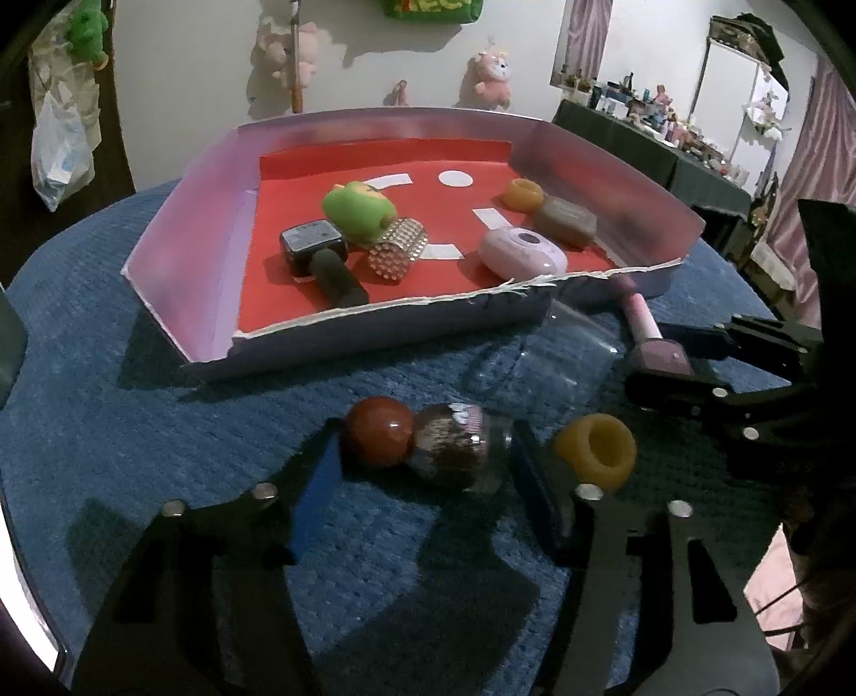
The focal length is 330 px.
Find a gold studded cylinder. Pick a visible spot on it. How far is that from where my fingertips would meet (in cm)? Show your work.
Where the fingertips would meet: pixel (424, 429), depth ≈ 13.1 cm
Gold studded cylinder: pixel (402, 242), depth ≈ 16.6 cm
Forward = object depth − fingertip depth = 16.6 − 13.1 = 3.5 cm
Right of the fingertips ≈ -1.1 cm
Down from the fingertips ≈ -8.6 cm
Straight-line distance = √(forward² + right² + down²) = √(3.5² + (-1.1)² + (-8.6)²) = 9.3 cm
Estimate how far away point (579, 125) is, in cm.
110.3
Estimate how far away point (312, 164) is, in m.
0.256
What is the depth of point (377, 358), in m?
0.146
